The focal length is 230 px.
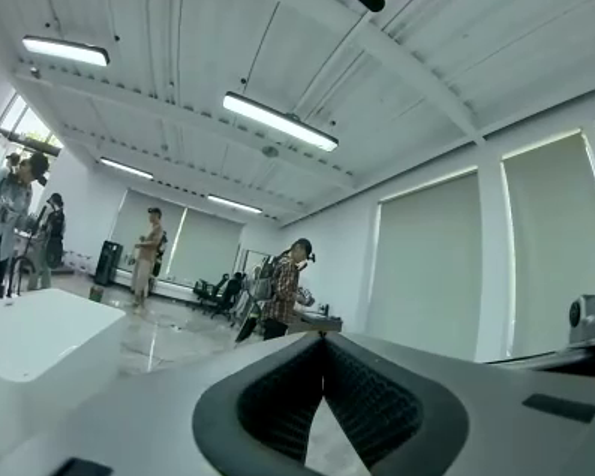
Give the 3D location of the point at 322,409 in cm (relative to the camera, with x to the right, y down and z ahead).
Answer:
(21.2, 167.7, 191.9)

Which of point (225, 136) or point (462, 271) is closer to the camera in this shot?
point (462, 271)

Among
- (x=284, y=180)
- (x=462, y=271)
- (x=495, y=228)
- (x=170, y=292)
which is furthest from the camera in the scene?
(x=170, y=292)

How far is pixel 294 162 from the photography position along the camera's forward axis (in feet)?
9.890

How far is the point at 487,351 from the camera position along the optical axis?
4.432 feet

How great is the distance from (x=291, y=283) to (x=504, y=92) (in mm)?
2607

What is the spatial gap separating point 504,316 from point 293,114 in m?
2.584

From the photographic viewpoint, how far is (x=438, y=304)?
6.643 ft

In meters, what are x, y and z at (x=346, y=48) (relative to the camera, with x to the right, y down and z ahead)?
(0.357, -1.491, 1.415)

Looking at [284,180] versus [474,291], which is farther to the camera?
[284,180]

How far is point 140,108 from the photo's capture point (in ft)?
7.338

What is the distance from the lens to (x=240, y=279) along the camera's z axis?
4.979 meters

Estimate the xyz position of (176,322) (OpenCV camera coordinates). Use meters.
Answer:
(-2.166, 1.510, 3.736)

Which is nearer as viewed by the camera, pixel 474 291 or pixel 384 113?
pixel 474 291

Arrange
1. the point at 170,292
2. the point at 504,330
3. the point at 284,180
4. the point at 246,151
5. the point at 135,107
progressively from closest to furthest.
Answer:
the point at 504,330
the point at 135,107
the point at 246,151
the point at 284,180
the point at 170,292

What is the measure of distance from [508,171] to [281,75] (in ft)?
7.705

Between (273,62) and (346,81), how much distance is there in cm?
67.9

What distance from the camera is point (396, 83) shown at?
5.258ft

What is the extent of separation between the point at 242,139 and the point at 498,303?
10.538 ft

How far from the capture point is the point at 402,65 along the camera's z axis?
4.135 ft

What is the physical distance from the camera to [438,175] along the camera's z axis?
224.7 cm

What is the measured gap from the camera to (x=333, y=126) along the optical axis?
7.787 ft

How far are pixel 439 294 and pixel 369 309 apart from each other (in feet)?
3.485
